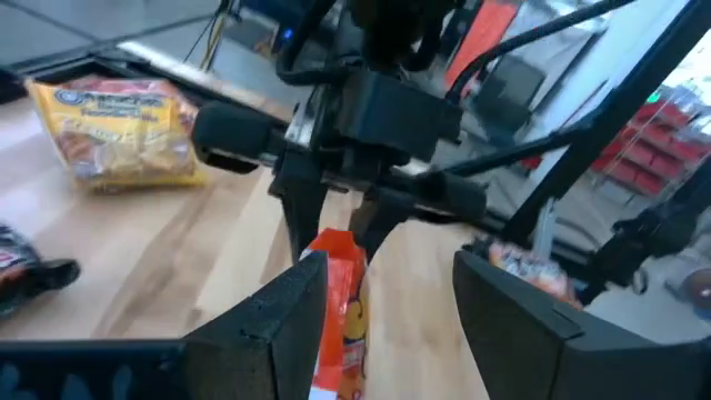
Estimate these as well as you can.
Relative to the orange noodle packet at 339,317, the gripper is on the right.
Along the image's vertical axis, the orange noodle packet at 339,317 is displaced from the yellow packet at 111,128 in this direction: down.
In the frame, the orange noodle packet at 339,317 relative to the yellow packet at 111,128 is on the right.
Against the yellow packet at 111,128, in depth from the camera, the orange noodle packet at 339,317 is closer.
